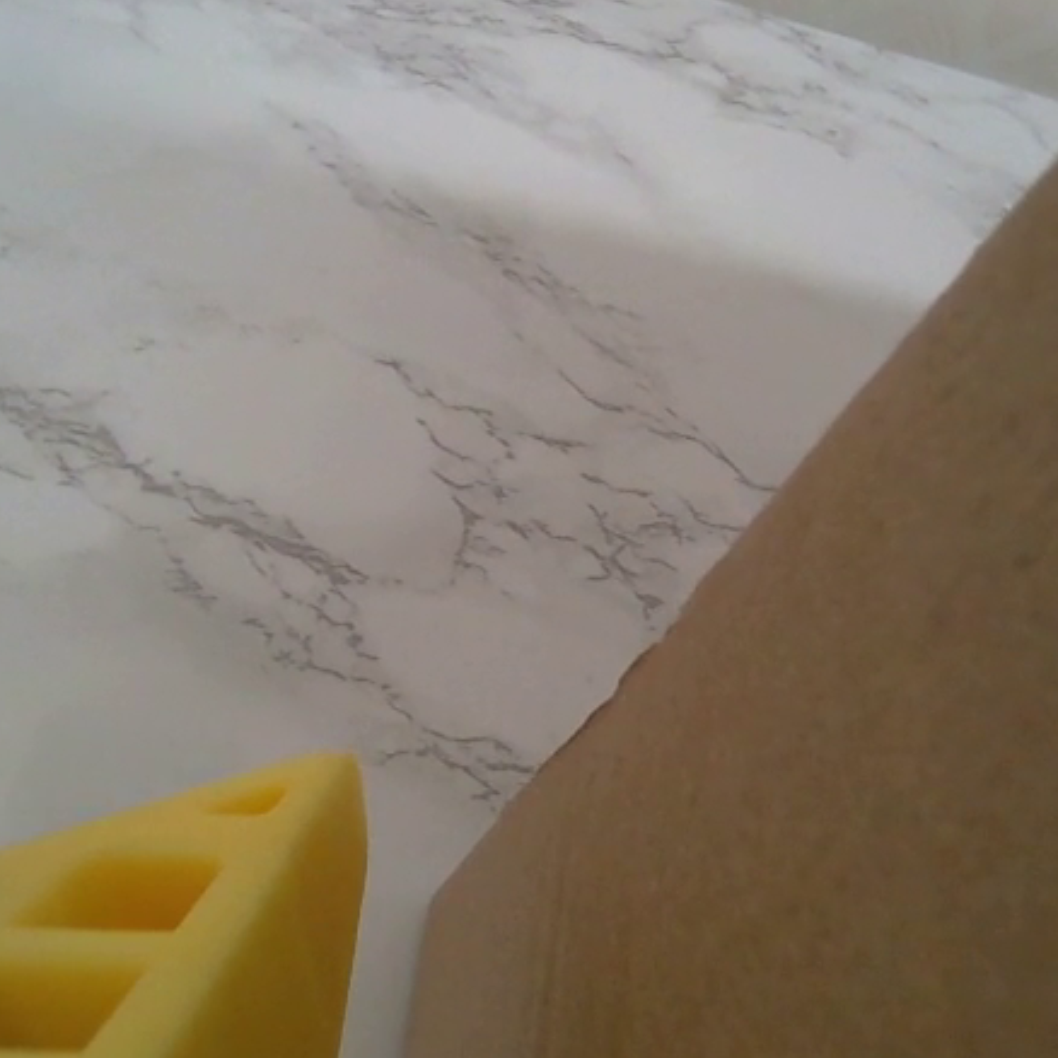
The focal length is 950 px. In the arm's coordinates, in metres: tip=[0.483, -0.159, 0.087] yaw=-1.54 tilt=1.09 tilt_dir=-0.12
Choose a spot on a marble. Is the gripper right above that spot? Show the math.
Marble: pixel (303, 336)
Where the gripper would land: (455, 892)
Error right in the image ≈ -0.037 m
Error up in the image ≈ 0.116 m
Image right, in the arm's axes = (cos(yaw), sin(yaw)) = (cos(-1.54), sin(-1.54)) = (0.031, -1.000)
Image up, in the arm's axes = (-sin(yaw), cos(yaw)) = (1.000, 0.031)
Move = error right × image right + error up × image up = -0.037 × (0.031, -1.000) + 0.116 × (1.000, 0.031) = (0.115, 0.041) m
Goal = tip + move = (0.483, -0.159) + (0.115, 0.041) = (0.598, -0.118) m
Length of the move = √(0.115² + 0.041²) = 0.122 m
Lined up (within 0.02 m)? 0.122 ≥ 0.02, so no
